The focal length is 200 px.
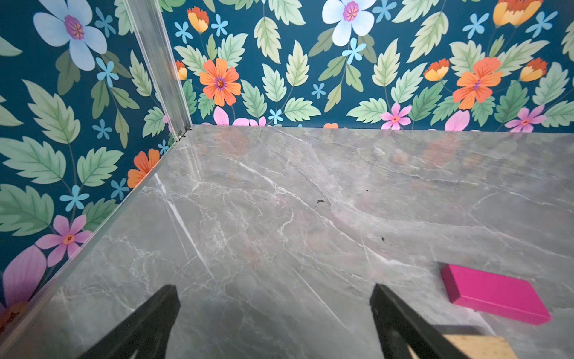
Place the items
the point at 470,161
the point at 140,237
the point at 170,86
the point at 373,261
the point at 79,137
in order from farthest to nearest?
1. the point at 170,86
2. the point at 470,161
3. the point at 79,137
4. the point at 140,237
5. the point at 373,261

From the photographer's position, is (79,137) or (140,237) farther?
(79,137)

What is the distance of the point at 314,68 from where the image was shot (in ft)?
1.230

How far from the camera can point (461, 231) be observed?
23.0cm

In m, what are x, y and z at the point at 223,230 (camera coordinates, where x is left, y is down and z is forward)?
(0.066, 0.056, 0.238)

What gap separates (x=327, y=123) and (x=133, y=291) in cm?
39.7

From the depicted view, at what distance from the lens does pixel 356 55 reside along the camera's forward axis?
353mm

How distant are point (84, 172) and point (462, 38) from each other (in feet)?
1.953

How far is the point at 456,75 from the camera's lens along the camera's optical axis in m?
0.346

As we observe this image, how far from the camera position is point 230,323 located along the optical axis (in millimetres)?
169

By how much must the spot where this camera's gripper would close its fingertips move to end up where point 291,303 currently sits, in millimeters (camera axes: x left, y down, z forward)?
(-10, 52, 84)

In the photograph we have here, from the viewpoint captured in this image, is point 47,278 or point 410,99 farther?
point 410,99

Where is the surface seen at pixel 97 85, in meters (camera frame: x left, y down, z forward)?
(0.264, -0.129, 0.291)

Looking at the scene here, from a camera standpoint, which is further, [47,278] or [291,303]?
[47,278]

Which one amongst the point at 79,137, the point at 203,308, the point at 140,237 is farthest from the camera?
the point at 79,137

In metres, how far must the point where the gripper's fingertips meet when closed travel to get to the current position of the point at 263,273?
0.111

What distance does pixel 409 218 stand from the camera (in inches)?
9.65

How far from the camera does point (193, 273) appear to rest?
0.201 metres

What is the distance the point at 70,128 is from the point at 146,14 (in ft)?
0.758

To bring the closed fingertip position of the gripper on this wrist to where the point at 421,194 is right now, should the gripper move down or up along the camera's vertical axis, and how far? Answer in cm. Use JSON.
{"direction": "up", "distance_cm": 3.3}

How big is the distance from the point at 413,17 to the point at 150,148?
19.64 inches

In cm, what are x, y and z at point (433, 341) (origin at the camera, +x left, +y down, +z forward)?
(-4.8, 4.7, 6.2)

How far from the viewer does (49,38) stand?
23.6 cm

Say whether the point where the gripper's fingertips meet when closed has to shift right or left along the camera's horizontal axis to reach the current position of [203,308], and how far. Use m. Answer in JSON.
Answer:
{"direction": "left", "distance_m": 0.068}

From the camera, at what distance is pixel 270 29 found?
0.351 metres

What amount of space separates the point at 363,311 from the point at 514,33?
0.445 m

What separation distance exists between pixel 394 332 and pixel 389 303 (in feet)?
0.034
